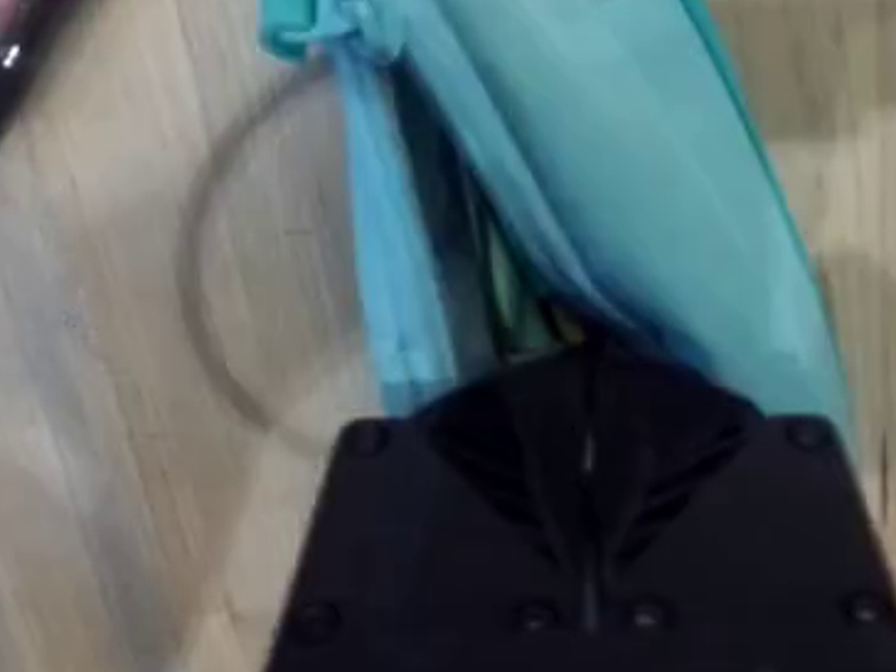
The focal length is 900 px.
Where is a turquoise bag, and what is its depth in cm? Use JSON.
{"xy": [567, 198], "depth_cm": 18.6}
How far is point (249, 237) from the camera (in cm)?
25.3
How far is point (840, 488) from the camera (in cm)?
14.1
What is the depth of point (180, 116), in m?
0.24
